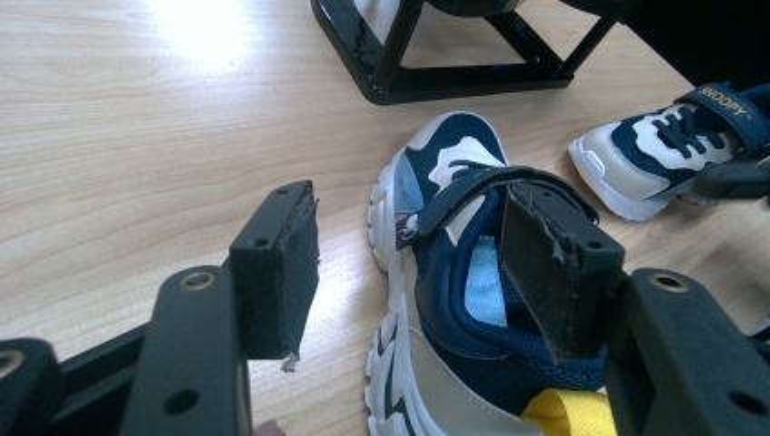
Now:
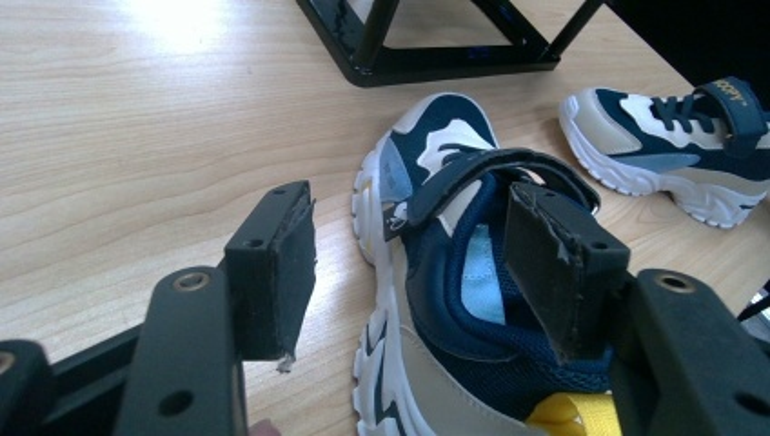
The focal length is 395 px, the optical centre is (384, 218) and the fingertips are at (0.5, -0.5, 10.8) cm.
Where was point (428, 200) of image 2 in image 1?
[436, 213]
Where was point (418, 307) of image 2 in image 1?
[425, 311]
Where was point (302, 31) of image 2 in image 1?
[324, 53]
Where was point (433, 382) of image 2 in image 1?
[437, 379]
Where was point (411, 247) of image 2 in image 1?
[420, 256]
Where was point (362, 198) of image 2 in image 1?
[377, 210]
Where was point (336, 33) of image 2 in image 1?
[356, 54]
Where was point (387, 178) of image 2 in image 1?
[401, 192]
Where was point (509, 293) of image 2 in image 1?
[512, 300]
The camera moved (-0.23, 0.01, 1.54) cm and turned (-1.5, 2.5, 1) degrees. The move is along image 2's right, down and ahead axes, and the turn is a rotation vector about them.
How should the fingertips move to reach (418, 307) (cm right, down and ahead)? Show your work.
Same point in image 1: (425, 311)
Lens distortion: small
With the camera's turn undone = (425, 311) rotated by (1.5, -2.5, -1) degrees = (409, 299)
Shift in x = 409 − 418 = -9 px, too small to triangulate
Depth ≈ 14.3 cm
Right of the camera = (x − centre x) × depth ÷ focal length = (418 − 384) × 14.3 ÷ 395 = 1.2 cm
Down from the camera = (y − centre y) × depth ÷ focal length = (307 − 218) × 14.3 ÷ 395 = 3.2 cm
Offset = (right, down, depth) − fingertips = (1.2, 3.2, 14.3) − (0.5, -0.5, 10.8) = (0.7, 3.7, 3.5) cm
Between the fingers? no
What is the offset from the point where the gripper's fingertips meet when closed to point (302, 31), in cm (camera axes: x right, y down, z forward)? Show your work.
Same point in image 1: (324, 53)
Lens distortion: small, but the parallax is too slight for a reliable depth
Depth ≈ 31.0 cm
Right of the camera = (x − centre x) × depth ÷ focal length = (302 − 384) × 31.0 ÷ 395 = -6.4 cm
Down from the camera = (y − centre y) × depth ÷ focal length = (31 − 218) × 31.0 ÷ 395 = -14.7 cm
Offset = (right, down, depth) − fingertips = (-6.4, -14.7, 31.0) − (0.5, -0.5, 10.8) = (-6.9, -14.2, 20.2) cm
Between the fingers? no
